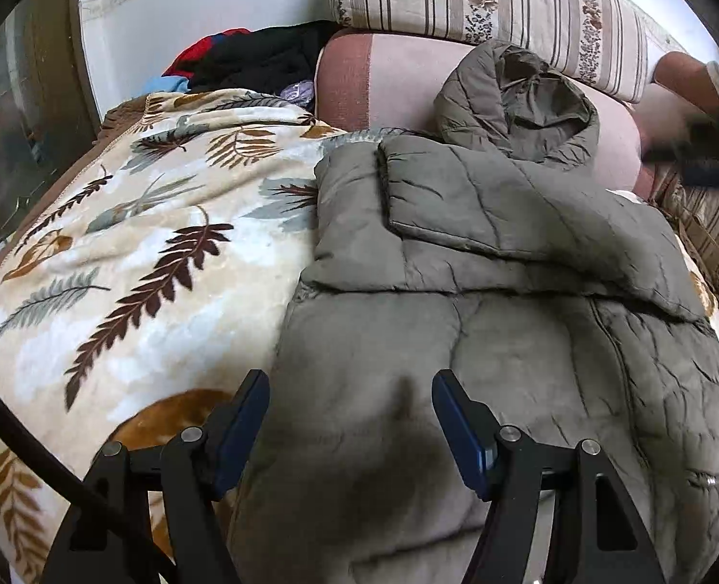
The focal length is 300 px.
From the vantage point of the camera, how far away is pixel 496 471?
62 millimetres

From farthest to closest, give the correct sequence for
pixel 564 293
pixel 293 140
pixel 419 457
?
pixel 293 140 → pixel 564 293 → pixel 419 457

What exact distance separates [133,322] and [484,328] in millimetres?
260

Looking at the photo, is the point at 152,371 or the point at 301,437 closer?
the point at 301,437

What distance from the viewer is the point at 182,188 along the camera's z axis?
1.025ft

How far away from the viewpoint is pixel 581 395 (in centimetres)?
14.5

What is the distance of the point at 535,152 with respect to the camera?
381 millimetres

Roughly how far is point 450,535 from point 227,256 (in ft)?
0.823

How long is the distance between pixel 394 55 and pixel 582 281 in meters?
0.469

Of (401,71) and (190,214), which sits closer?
(190,214)

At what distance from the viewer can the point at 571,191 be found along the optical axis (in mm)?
225

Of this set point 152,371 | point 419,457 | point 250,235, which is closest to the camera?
point 419,457

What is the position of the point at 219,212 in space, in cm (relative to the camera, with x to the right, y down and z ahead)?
(-14.3, -8.2, 27.2)

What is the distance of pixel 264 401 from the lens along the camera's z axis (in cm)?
10.3

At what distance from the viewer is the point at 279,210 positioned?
0.283 m

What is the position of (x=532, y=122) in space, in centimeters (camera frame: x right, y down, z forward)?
(28.6, -28.0, 36.8)

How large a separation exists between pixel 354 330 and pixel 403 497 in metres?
0.093

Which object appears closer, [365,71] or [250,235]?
[250,235]

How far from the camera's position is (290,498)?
4.19 inches

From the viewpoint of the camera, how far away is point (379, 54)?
397 millimetres

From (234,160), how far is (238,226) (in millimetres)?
165

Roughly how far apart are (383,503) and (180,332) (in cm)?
17.7

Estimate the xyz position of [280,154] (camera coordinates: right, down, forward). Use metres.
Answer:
(-0.098, -0.173, 0.335)
